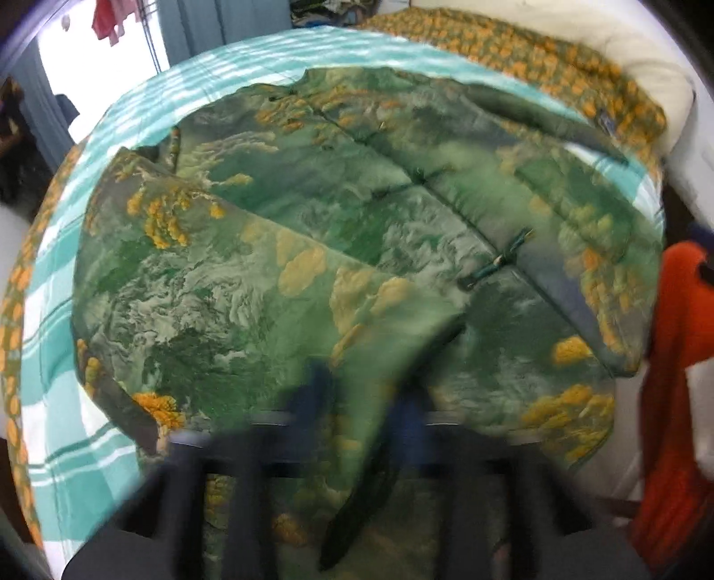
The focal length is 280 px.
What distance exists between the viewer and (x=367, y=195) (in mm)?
196

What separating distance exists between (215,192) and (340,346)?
0.201 meters

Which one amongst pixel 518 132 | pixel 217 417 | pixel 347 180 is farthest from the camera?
pixel 518 132

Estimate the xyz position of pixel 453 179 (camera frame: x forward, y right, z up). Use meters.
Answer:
(0.207, 0.085, 0.099)

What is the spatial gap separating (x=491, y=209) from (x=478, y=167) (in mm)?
64

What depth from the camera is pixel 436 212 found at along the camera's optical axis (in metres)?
0.184

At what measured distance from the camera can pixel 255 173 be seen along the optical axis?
0.229 metres

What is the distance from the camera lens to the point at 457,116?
0.282 m

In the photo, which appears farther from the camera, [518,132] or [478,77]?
[478,77]

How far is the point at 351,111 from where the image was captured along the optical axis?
0.955ft

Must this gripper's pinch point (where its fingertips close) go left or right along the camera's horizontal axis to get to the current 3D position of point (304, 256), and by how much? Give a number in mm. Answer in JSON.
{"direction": "left", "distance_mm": 26}

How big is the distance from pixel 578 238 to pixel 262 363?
0.255 m

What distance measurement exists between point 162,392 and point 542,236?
0.270m

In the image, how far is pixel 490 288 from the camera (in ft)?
0.482

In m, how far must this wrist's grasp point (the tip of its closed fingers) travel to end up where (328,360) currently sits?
0.021

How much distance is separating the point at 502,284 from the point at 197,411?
181 millimetres

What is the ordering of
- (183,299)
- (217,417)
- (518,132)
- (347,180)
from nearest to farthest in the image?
(217,417)
(183,299)
(347,180)
(518,132)

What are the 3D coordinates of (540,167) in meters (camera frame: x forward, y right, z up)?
(0.220, 0.201, 0.139)

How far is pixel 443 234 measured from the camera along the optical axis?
0.172 meters

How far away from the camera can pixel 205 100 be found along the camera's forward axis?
41.7 cm

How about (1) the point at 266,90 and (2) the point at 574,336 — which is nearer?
(2) the point at 574,336

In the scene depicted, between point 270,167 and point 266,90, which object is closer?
point 270,167

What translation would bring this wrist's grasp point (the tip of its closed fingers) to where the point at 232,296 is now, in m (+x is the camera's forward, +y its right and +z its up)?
(0.006, -0.064, 0.034)

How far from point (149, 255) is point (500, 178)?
11.62 inches

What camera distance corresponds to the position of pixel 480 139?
0.824 feet

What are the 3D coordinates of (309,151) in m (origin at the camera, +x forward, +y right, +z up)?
(0.244, -0.044, 0.145)

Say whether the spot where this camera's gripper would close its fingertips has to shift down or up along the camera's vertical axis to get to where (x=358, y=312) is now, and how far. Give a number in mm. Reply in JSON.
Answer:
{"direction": "up", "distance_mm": 28}
